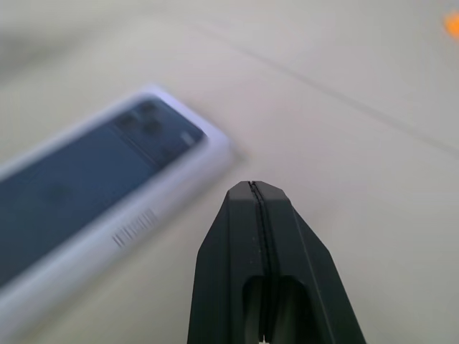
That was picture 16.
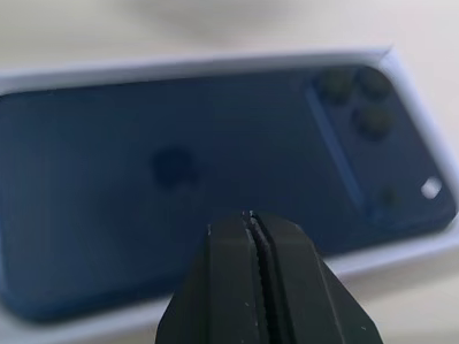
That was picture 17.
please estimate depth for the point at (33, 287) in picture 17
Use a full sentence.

The point at (33, 287) in picture 17 appears at a camera distance of 112 millimetres.

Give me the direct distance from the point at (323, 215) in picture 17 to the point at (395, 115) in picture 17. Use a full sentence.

The distance of the point at (323, 215) in picture 17 from the point at (395, 115) in picture 17 is about 56 millimetres.

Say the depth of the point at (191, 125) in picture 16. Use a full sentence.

The point at (191, 125) in picture 16 appears at a camera distance of 193 millimetres.

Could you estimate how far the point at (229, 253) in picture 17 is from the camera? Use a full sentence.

The point at (229, 253) in picture 17 appears at a camera distance of 73 millimetres.

